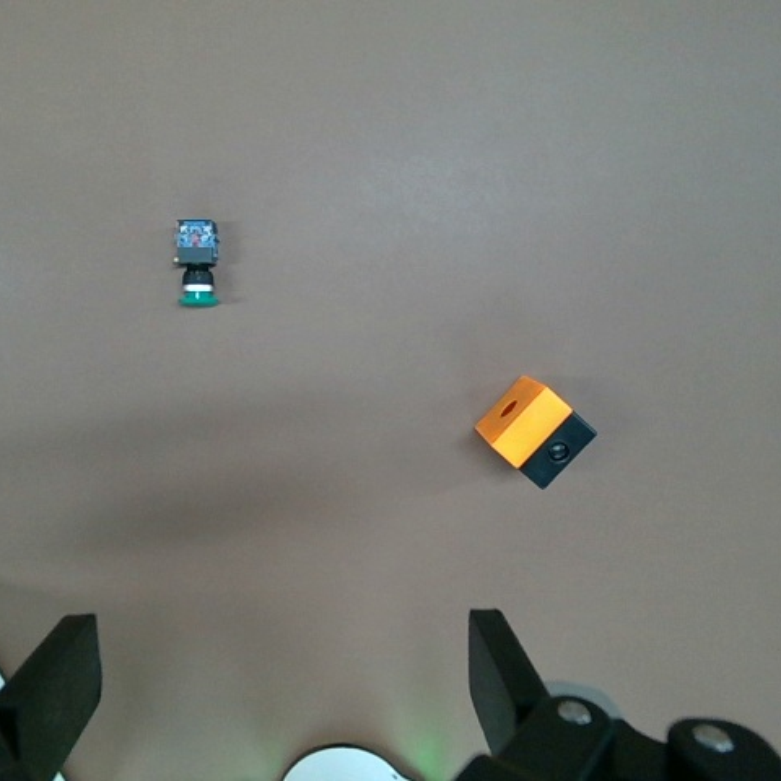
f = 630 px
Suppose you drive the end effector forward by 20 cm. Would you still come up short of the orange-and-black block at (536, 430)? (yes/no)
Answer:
Yes
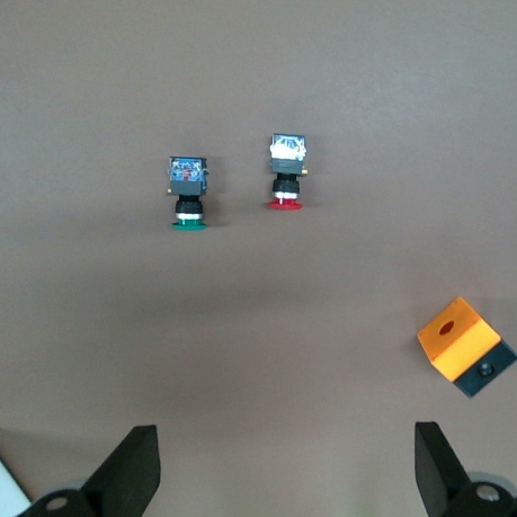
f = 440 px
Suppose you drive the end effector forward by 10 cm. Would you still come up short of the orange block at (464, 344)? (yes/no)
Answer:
Yes
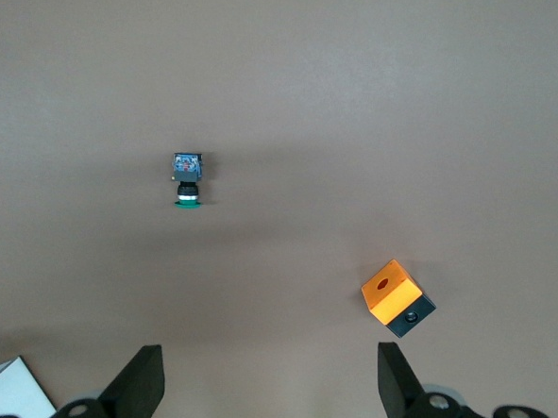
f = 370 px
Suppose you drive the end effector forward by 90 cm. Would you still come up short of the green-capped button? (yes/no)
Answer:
No
